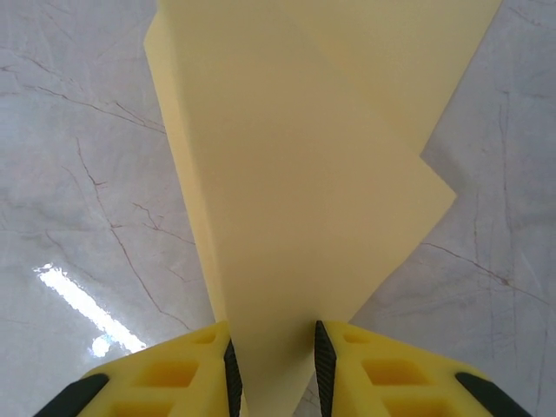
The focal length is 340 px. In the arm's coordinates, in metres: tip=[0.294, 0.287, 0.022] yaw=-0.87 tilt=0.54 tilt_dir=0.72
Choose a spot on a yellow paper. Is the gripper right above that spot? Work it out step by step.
Yellow paper: at (309, 201)
Spot straight below the gripper: (279, 328)
Error right in the image ≈ 0.010 m
Error up in the image ≈ 0.038 m
Image right, in the arm's axes = (cos(yaw), sin(yaw)) = (cos(-0.87), sin(-0.87)) = (0.645, -0.764)
Image up, in the arm's axes = (-sin(yaw), cos(yaw)) = (0.764, 0.645)
Move = error right × image right + error up × image up = 0.010 × (0.645, -0.764) + 0.038 × (0.764, 0.645) = (0.035, 0.017) m
New position = tip + move = (0.294, 0.287) + (0.035, 0.017) = (0.329, 0.304) m
Distance to move = √(0.035² + 0.017²) = 0.039 m
Lined up (within 0.02 m)? 0.039 ≥ 0.02, so no
